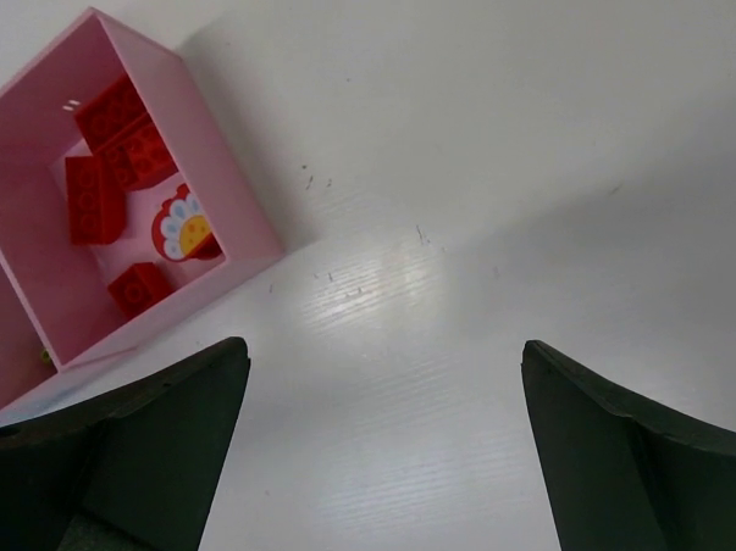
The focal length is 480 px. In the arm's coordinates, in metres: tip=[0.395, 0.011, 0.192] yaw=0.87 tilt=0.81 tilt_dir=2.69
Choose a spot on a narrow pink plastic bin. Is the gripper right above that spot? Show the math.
Narrow pink plastic bin: at (57, 307)
Where the gripper would land: (460, 296)
Error right in the picture: about -0.266 m
Error up in the picture: about -0.010 m
Picture right, in the arm's axes = (cos(yaw), sin(yaw)) = (cos(0.87), sin(0.87)) = (0.645, 0.764)
Picture up, in the arm's axes = (-sin(yaw), cos(yaw)) = (-0.764, 0.645)
Move = error right * picture right + error up * picture up = -0.266 * (0.645, 0.764) + (-0.010) * (-0.764, 0.645) = (-0.164, -0.210) m
Goal = tip + move = (0.395, 0.011) + (-0.164, -0.210) = (0.231, -0.199) m
Length of the move = sqrt((-0.164)^2 + (-0.210)^2) = 0.266 m
Lined up (within 0.02 m)? 0.266 >= 0.02, so no
